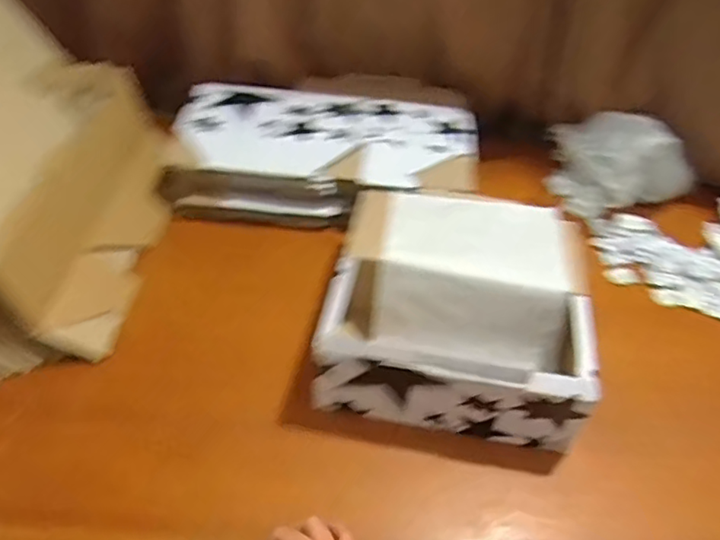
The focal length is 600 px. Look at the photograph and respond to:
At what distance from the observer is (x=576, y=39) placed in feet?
3.862

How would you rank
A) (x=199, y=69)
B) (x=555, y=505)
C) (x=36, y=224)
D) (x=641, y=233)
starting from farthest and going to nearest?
(x=199, y=69) > (x=641, y=233) > (x=36, y=224) > (x=555, y=505)

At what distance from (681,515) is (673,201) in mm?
577

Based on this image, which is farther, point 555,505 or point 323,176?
point 323,176

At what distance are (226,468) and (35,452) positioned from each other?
192 mm

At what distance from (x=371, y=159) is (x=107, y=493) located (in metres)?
0.549

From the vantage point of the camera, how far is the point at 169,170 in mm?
870

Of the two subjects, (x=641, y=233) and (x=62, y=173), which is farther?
(x=641, y=233)

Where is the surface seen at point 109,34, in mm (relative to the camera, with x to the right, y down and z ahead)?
(-437, -411, 1052)

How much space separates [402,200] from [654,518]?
1.541ft

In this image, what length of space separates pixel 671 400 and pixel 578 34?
2.510 feet

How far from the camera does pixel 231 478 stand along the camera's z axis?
609 millimetres

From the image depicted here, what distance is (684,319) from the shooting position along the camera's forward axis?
0.819 meters

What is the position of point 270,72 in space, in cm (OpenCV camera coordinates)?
(-16.2, -35.9, 109.5)

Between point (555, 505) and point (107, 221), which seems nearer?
point (555, 505)

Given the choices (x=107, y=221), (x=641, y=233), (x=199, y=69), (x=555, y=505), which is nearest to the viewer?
(x=555, y=505)

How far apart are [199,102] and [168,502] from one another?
0.628 meters

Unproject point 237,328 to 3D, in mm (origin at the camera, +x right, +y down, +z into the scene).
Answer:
(-152, 74, 752)

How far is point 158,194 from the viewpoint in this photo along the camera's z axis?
2.882 feet

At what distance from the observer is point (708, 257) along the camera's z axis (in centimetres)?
91.2

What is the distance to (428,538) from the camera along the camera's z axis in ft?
1.954

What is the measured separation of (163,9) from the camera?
1027mm

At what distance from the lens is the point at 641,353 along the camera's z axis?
2.446 ft
